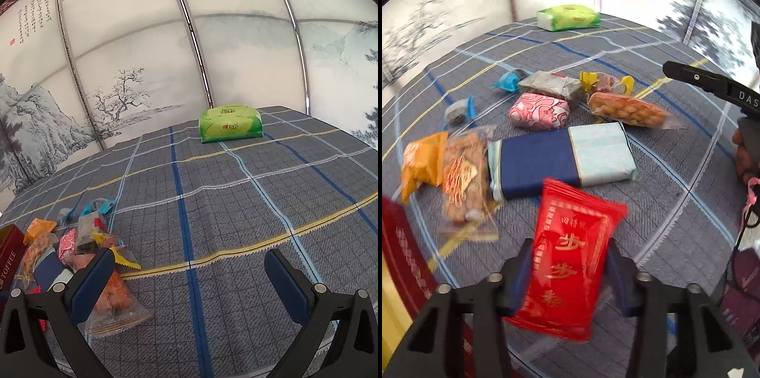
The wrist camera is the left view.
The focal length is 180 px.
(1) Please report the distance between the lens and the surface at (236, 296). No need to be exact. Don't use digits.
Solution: twelve centimetres
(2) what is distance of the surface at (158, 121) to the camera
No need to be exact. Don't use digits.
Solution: sixty-eight centimetres
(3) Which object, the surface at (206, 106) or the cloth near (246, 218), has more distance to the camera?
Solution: the surface at (206, 106)
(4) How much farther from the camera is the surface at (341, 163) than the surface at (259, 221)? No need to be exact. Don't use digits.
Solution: four centimetres
